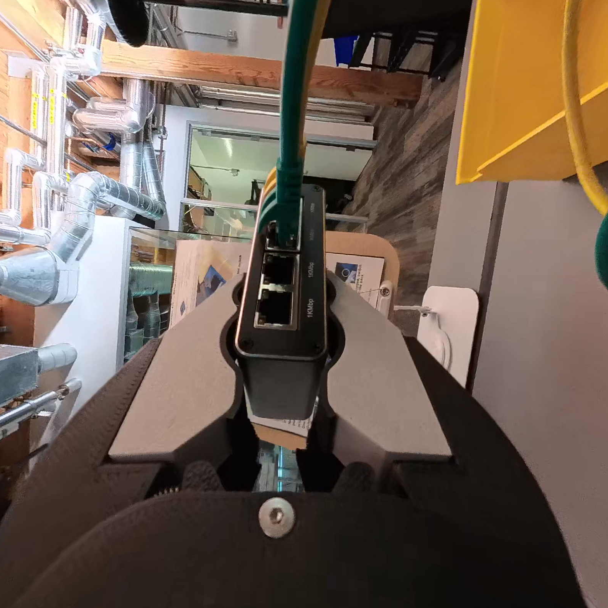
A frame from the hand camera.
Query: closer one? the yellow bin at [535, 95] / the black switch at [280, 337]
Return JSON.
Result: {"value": "black switch"}
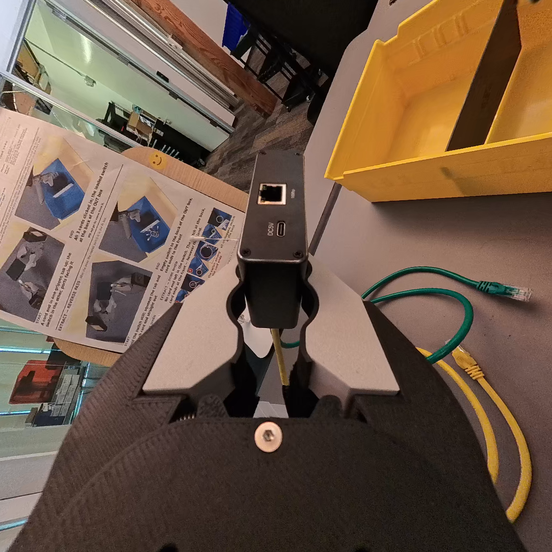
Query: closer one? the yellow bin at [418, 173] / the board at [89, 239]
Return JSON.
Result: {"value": "yellow bin"}
